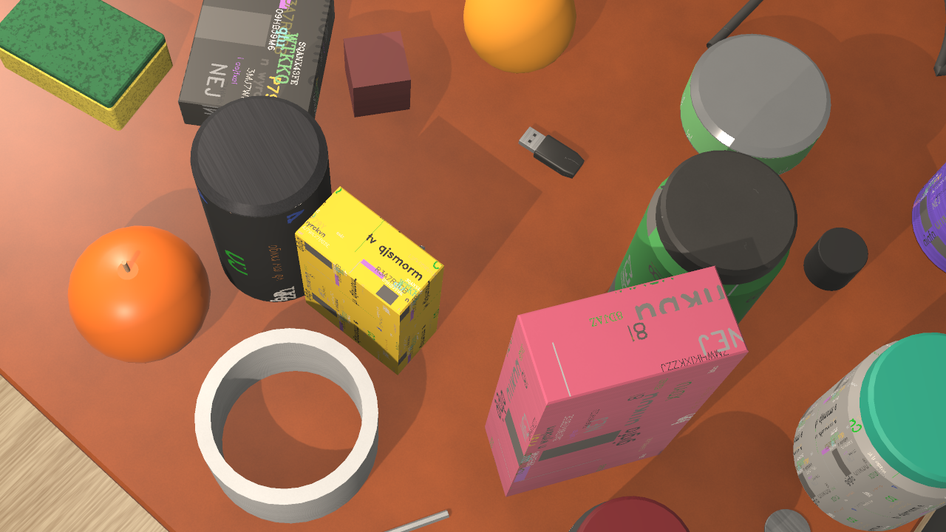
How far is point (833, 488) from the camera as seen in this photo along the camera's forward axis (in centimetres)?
62.7

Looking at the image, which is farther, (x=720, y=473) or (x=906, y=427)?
(x=720, y=473)

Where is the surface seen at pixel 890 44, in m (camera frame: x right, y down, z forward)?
(0.269, -0.142, 0.782)

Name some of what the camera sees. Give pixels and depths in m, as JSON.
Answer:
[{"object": "cylinder", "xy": [835, 258], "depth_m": 0.689}, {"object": "plug", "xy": [552, 153], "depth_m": 0.725}]

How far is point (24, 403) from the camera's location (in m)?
1.551

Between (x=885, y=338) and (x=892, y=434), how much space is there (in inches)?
5.90

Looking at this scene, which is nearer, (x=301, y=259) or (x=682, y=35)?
(x=301, y=259)

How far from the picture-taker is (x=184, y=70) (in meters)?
0.739

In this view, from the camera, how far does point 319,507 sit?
0.617m

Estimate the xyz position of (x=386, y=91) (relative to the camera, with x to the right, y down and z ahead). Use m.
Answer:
(-0.051, -0.103, 0.714)

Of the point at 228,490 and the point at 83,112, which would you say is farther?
the point at 83,112

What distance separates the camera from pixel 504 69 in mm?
730

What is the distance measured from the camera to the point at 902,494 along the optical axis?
0.581m

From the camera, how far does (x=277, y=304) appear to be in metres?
0.685

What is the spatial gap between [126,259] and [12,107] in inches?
6.64

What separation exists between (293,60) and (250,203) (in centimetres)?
16.8

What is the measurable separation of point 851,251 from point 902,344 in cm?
12.0

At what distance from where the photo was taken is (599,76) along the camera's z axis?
757 mm
